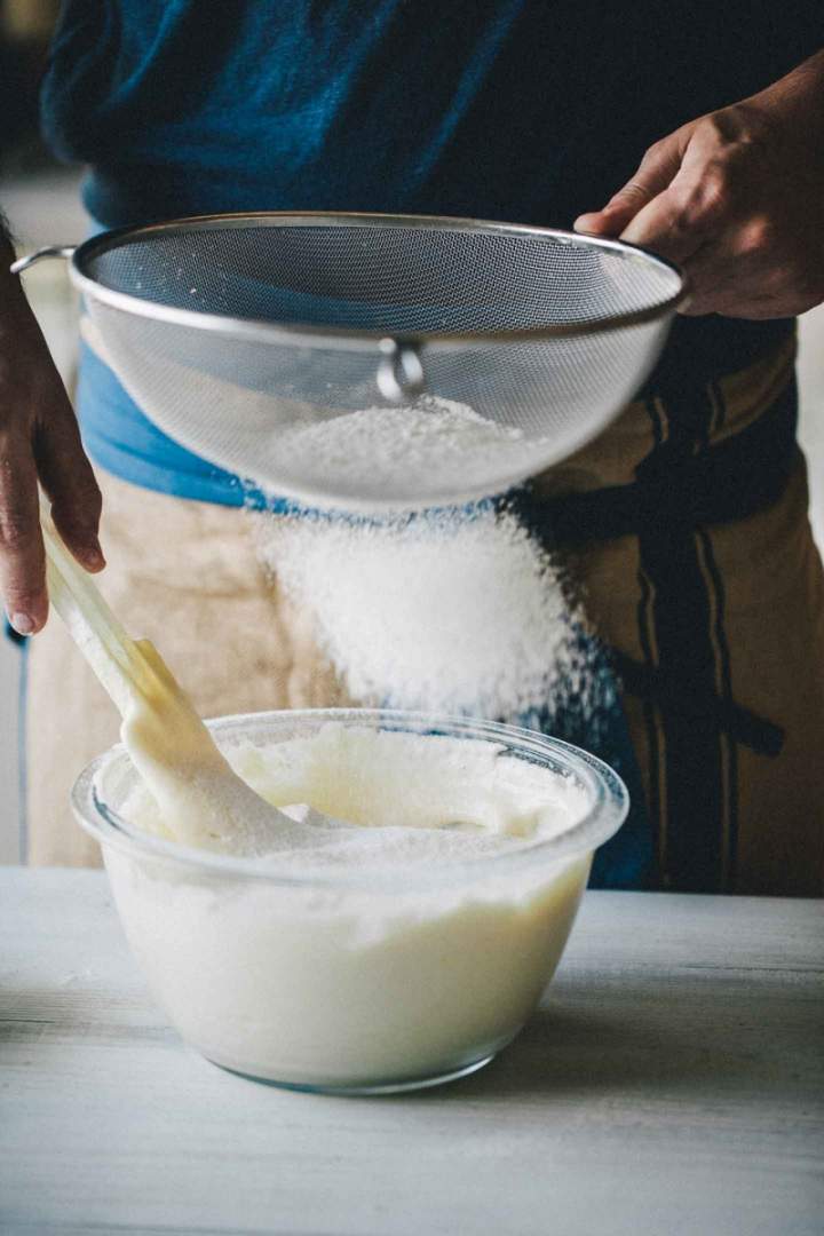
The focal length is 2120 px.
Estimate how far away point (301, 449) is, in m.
0.83
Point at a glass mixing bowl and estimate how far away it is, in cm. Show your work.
Location: (355, 927)
Edge pixels: (127, 937), (577, 902)
Apparent size = √((577 - 127)² + (937 - 902)²) = 451 px
Actual size ≈ 16.2 cm
Distance from the camera = focal length · actual size / apparent size = 2120 · 16.2 / 451 = 76.2 cm
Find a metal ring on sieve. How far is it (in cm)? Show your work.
Location: (361, 335)
Edge pixels: (69, 266), (687, 291)
Apparent size = √((687 - 69)² + (291 - 266)²) = 619 px
Actual size ≈ 22.5 cm
Distance from the camera = focal length · actual size / apparent size = 2120 · 22.5 / 619 = 77.1 cm
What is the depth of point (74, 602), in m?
0.84
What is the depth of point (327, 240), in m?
0.95
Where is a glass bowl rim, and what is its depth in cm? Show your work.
Location: (377, 877)
Edge pixels: (76, 817), (624, 798)
Apparent size = √((624 - 76)² + (817 - 798)²) = 548 px
Actual size ≈ 20.3 cm
Distance from the camera = focal length · actual size / apparent size = 2120 · 20.3 / 548 = 78.5 cm
